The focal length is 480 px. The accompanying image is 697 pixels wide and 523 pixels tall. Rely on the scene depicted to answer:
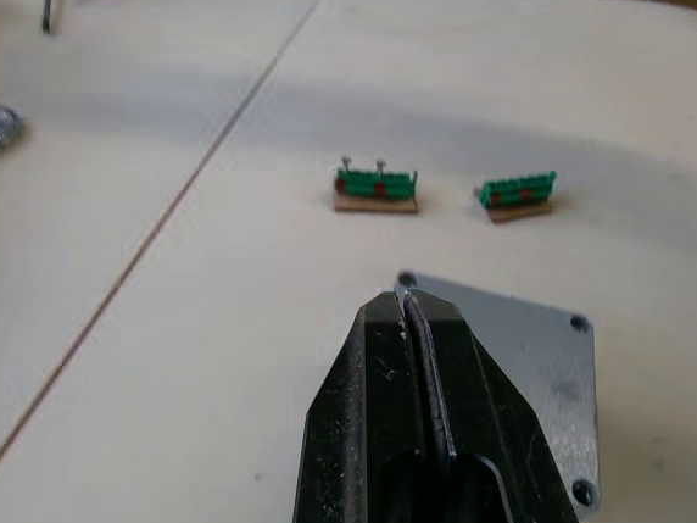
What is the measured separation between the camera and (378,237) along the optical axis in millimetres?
271

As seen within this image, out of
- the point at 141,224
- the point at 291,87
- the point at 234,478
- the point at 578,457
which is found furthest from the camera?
the point at 291,87

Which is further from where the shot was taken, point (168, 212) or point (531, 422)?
point (168, 212)

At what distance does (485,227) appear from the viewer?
0.282 m

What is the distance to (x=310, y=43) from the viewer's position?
40.5cm

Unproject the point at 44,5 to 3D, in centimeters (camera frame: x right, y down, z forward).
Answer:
(-25.0, -21.1, 39.5)

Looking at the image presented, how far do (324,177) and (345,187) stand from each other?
20 mm

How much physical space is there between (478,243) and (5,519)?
0.809 feet

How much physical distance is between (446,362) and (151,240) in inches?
8.90

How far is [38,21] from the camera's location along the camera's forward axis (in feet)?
1.253

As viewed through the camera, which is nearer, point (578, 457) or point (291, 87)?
point (578, 457)

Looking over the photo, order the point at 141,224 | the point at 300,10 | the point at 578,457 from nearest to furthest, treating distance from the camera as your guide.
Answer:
the point at 578,457
the point at 141,224
the point at 300,10

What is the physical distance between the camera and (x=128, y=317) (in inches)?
8.97

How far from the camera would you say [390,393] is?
64 millimetres

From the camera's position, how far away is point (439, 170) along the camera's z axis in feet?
1.016

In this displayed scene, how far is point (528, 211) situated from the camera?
29.2 cm

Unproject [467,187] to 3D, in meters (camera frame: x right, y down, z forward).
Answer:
(0.075, -0.047, 0.302)

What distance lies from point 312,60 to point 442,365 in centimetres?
36.8

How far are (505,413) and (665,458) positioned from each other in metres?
0.191

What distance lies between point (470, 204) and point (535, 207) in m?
0.041

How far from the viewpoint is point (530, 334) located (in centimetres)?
17.6

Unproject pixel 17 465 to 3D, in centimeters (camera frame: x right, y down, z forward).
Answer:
(-12.8, 7.9, 18.4)

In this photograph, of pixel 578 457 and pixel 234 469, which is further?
pixel 234 469
